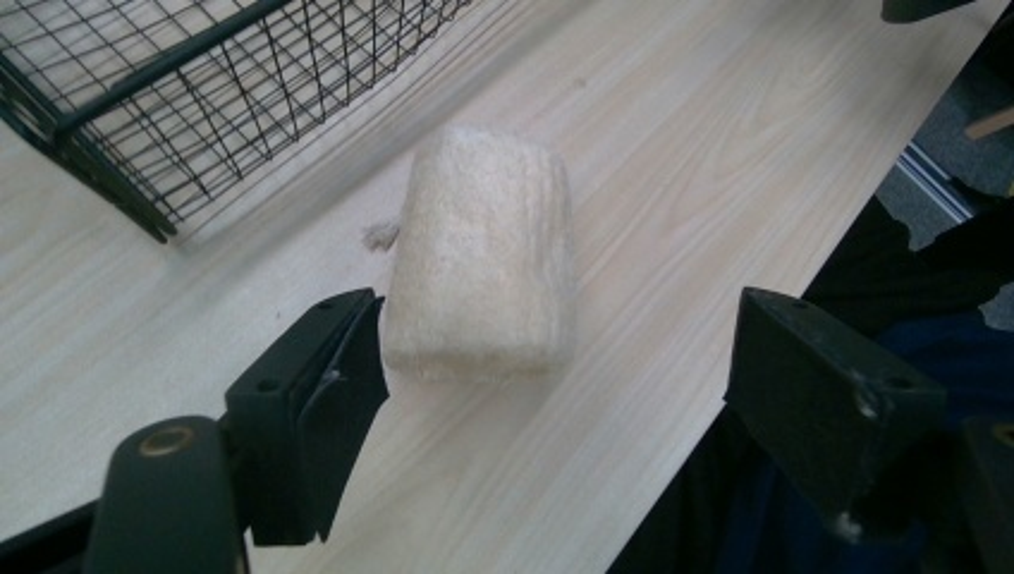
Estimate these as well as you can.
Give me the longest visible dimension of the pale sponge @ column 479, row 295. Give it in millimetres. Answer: Roughly 80 mm.
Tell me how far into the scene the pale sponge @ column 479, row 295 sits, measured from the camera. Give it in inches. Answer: Roughly 6.0 in.
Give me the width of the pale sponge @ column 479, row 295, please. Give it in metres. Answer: Around 0.056 m, I'd say.
